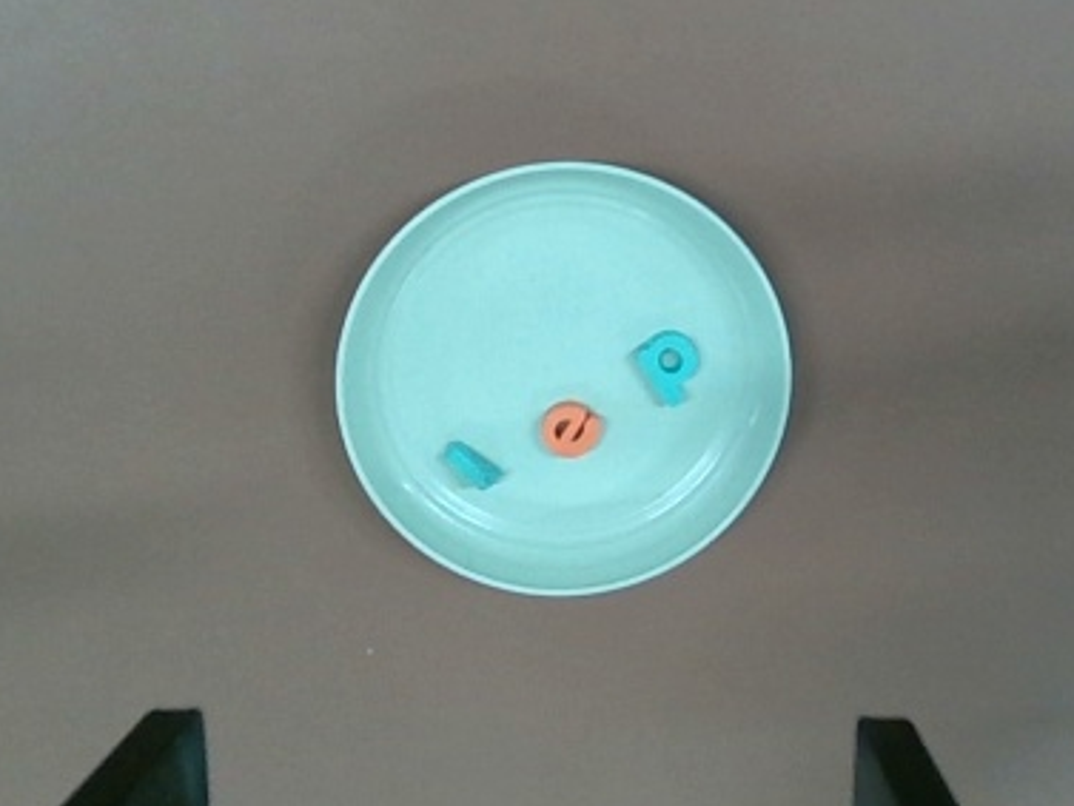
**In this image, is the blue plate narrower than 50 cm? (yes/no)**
yes

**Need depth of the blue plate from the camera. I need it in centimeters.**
50.1

